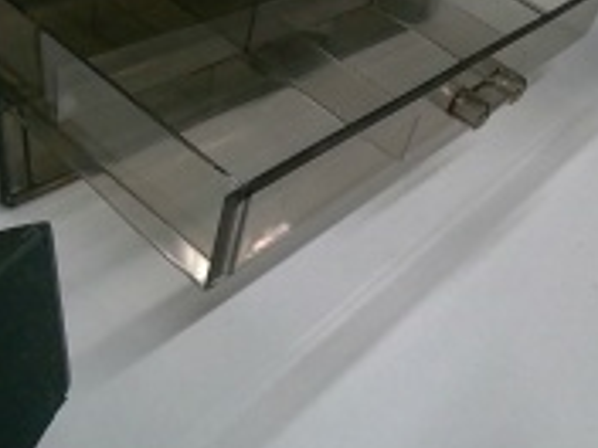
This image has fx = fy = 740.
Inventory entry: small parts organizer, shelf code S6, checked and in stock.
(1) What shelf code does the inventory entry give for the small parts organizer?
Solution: S6
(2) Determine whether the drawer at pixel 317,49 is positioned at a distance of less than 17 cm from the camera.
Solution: no
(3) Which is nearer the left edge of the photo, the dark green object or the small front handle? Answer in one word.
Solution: Green
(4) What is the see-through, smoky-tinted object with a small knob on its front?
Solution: A plastic drawer
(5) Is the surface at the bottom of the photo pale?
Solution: Yes, it is
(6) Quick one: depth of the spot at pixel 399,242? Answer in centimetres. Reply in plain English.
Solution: Estimated at 24.4 cm.
